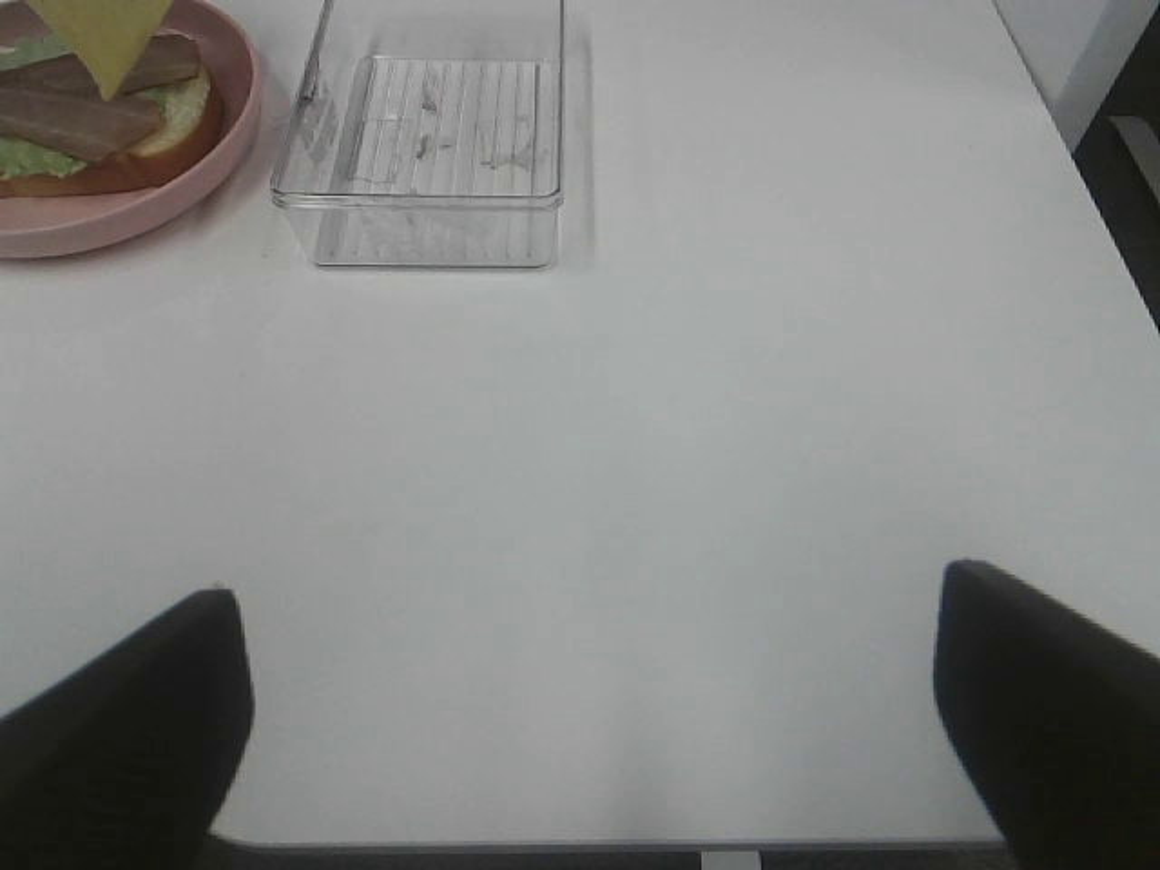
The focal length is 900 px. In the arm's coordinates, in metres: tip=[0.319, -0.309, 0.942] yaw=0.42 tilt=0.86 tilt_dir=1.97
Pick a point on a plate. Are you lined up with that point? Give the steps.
Plate: at (164, 200)
Spot straight below the gripper: (555, 798)
Error right in the image ≈ -0.189 m
Error up in the image ≈ 0.270 m
Image right, in the arm's axes = (cos(yaw), sin(yaw)) = (cos(0.42), sin(0.42)) = (0.913, 0.408)
Image up, in the arm's axes = (-sin(yaw), cos(yaw)) = (-0.408, 0.913)
Move = error right × image right + error up × image up = -0.189 × (0.913, 0.408) + 0.270 × (-0.408, 0.913) = (-0.283, 0.169) m
Goal = tip + move = (0.319, -0.309) + (-0.283, 0.169) = (0.036, -0.140) m
Distance to move = √((-0.283)² + 0.169²) = 0.330 m
Lined up (within 0.02 m)? 0.330 ≥ 0.02, so no
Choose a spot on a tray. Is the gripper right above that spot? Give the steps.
Tray: at (426, 136)
Spot straight below the gripper: (555, 798)
Error right in the image ≈ -0.071 m
Error up in the image ≈ 0.342 m
Image right, in the arm's axes = (cos(yaw), sin(yaw)) = (cos(0.42), sin(0.42)) = (0.913, 0.408)
Image up, in the arm's axes = (-sin(yaw), cos(yaw)) = (-0.408, 0.913)
Move = error right × image right + error up × image up = -0.071 × (0.913, 0.408) + 0.342 × (-0.408, 0.913) = (-0.204, 0.283) m
Goal = tip + move = (0.319, -0.309) + (-0.204, 0.283) = (0.115, -0.026) m
Distance to move = √((-0.204)² + 0.283²) = 0.349 m
Lined up (within 0.02 m)? 0.349 ≥ 0.02, so no
